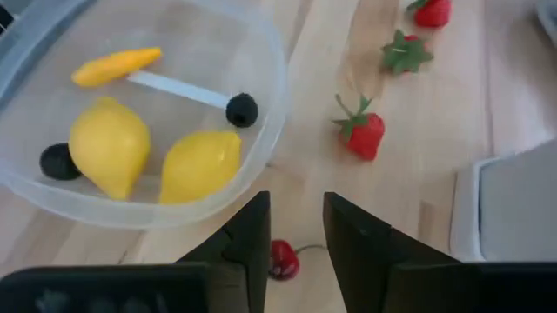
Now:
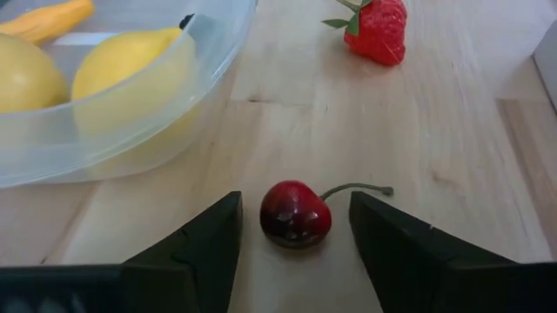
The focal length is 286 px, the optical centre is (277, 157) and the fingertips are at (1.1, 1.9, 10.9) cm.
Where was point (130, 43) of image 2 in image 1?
[205, 142]
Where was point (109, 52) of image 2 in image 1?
[191, 148]
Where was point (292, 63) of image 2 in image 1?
[301, 139]
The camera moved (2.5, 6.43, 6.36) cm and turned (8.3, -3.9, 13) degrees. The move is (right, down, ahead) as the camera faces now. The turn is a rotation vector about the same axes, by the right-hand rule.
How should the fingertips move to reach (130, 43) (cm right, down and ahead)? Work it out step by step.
In image 1: (205, 142)
Lens distortion: small
With the camera's turn undone = (205, 142) rotated by (-8.3, 3.9, -13) degrees = (228, 197)
Parallax in y = 197 − 43 = 154 px
Pixels from centre = 197 − 157 = 40 px
Depth = (focal length × move down − pixels from centre × move ahead) ÷ parallax = (286 × 6.43 − 40 × 6.36) ÷ 154 = (1838.98 − 254.4) ÷ 154 = 1584.58 ÷ 154 = 10.3 cm
Right of the camera = (x − centre x) × depth ÷ focal length = (130 − 277) × 10.3 ÷ 286 = -5.3 cm
Down from the camera = (y − centre y) × depth ÷ focal length = (43 − 157) × 10.3 ÷ 286 = -4.1 cm
From the fingertips = (right, down, depth) − fingertips = (-5.3, -4.1, 10.3) − (1.1, 1.9, 10.9) = (-6.4, -6.0, -0.6) cm
Between the fingers? no
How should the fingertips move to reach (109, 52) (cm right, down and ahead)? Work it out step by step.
In image 1: (191, 148)
Lens distortion: small
With the camera's turn undone = (191, 148) rotated by (-8.3, 3.9, -13) degrees = (216, 206)
Parallax in y = 206 − 52 = 154 px
Pixels from centre = 206 − 157 = 49 px
Depth = (focal length × move down − pixels from centre × move ahead) ÷ parallax = (286 × 6.43 − 49 × 6.36) ÷ 154 = (1838.98 − 311.64) ÷ 154 = 1527.34 ÷ 154 = 9.9 cm
Right of the camera = (x − centre x) × depth ÷ focal length = (109 − 277) × 9.9 ÷ 286 = -5.8 cm
Down from the camera = (y − centre y) × depth ÷ focal length = (52 − 157) × 9.9 ÷ 286 = -3.6 cm
From the fingertips = (right, down, depth) − fingertips = (-5.8, -3.6, 9.9) − (1.1, 1.9, 10.9) = (-6.9, -5.5, -1.0) cm
Between the fingers? no
